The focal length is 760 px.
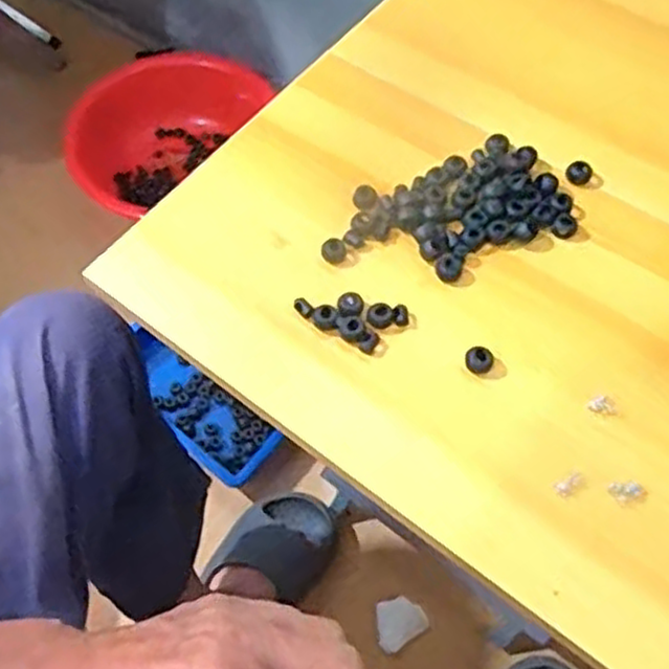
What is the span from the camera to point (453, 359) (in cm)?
50.8

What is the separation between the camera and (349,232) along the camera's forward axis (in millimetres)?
535

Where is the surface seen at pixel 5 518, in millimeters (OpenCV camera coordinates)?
(-216, 121, 478)

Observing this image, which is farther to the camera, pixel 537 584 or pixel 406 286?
pixel 406 286

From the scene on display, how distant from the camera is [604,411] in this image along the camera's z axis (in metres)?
0.494

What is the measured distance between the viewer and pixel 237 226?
20.81 inches

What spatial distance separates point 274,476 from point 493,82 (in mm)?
535

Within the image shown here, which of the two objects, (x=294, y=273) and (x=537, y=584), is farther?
(x=294, y=273)

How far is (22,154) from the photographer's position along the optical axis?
1156 millimetres

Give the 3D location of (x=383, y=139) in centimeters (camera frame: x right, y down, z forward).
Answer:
(3.4, -14.5, 57.6)

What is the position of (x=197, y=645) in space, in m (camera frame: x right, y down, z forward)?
(-0.054, 0.120, 0.295)

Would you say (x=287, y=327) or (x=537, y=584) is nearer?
(x=537, y=584)

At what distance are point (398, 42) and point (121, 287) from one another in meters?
0.324

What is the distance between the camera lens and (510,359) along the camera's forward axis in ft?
1.671

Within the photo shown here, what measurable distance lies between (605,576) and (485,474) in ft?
0.261

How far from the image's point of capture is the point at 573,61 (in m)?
0.641

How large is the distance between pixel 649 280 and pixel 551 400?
0.116m

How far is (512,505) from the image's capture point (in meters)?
0.468

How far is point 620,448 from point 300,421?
187 millimetres

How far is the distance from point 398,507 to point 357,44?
390 mm

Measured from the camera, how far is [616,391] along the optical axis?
1.642 ft
